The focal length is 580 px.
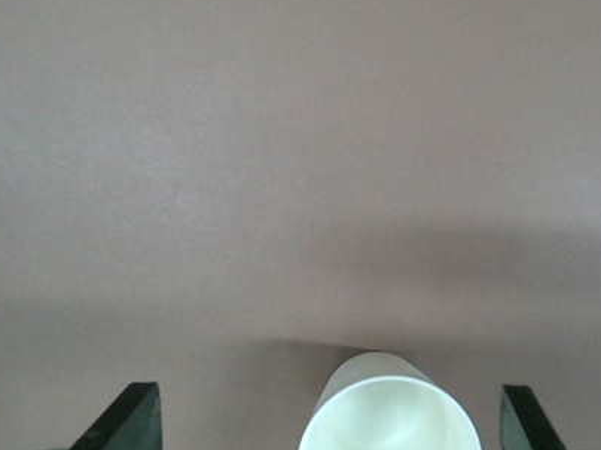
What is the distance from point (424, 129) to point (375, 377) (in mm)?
144

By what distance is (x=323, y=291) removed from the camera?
12.61 inches

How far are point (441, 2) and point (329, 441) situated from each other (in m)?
0.246

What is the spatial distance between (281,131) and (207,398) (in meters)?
0.152

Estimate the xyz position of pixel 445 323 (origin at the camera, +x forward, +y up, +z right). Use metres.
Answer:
(0.318, -0.055, 0.081)

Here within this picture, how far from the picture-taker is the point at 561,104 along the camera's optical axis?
1.018 feet

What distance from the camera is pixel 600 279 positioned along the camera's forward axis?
1.025 feet

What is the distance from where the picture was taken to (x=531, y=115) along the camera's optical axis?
311 millimetres

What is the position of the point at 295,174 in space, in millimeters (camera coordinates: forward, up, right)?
(319, 28, -2)

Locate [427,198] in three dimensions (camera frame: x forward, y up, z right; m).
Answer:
(0.316, 0.015, 0.071)

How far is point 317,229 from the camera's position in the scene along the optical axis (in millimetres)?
319

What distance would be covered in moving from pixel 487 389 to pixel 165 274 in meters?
0.189

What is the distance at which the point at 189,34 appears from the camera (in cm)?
31.9

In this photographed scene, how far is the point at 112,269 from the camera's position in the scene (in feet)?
1.069

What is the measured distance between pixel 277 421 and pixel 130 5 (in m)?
0.242

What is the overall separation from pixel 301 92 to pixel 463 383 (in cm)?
18.5

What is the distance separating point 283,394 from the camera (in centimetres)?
32.3

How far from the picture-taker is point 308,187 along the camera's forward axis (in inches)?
12.55
